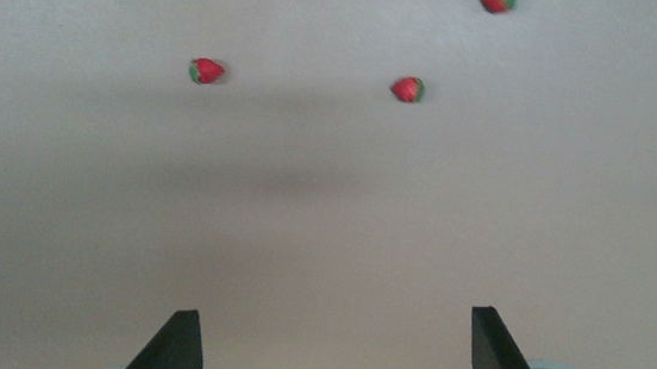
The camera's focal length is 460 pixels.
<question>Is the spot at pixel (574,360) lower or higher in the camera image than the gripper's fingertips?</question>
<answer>lower</answer>
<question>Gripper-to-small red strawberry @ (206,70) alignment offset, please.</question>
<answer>left: 0.169 m, up: 0.104 m</answer>
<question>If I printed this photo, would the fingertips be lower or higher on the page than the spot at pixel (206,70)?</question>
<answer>lower</answer>
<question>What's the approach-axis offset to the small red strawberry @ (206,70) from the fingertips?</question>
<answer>0.375 m</answer>
